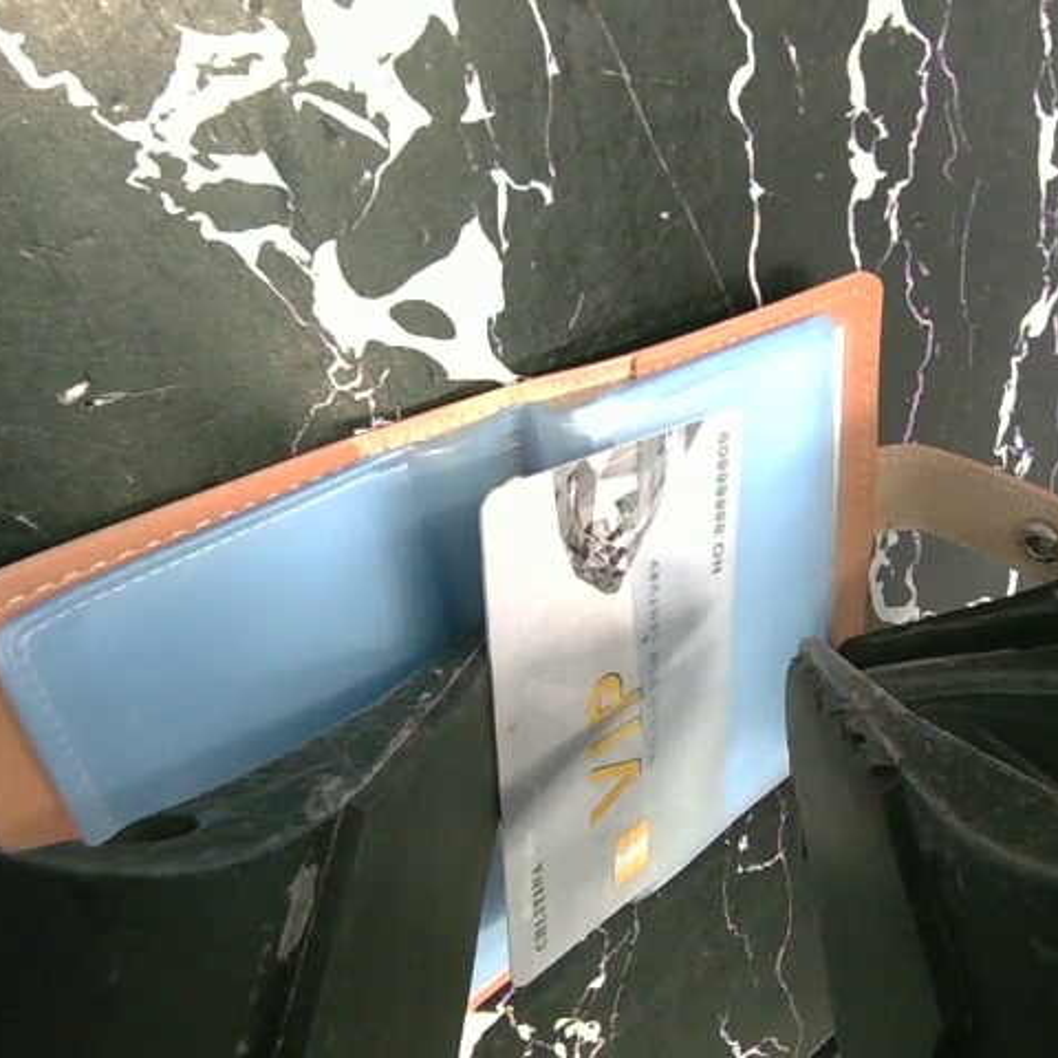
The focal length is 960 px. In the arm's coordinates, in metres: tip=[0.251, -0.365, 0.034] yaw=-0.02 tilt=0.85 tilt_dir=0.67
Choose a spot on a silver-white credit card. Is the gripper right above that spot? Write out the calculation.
Silver-white credit card: pixel (611, 530)
Going straight down, the gripper lands at: (636, 649)
Error right in the picture: about -0.005 m
Error up in the picture: about 0.022 m
Picture right, in the arm's axes = (cos(yaw), sin(yaw)) = (cos(-0.02), sin(-0.02)) = (1.000, -0.020)
Picture up, in the arm's axes = (-sin(yaw), cos(yaw)) = (0.020, 1.000)
Move = error right * picture right + error up * picture up = -0.005 * (1.000, -0.020) + 0.022 * (0.020, 1.000) = (-0.005, 0.022) m
Goal = tip + move = (0.251, -0.365) + (-0.005, 0.022) = (0.246, -0.343) m
Length of the move = sqrt((-0.005)^2 + 0.022^2) = 0.023 m
Lined up (within 0.02 m)? 0.023 >= 0.02, so no
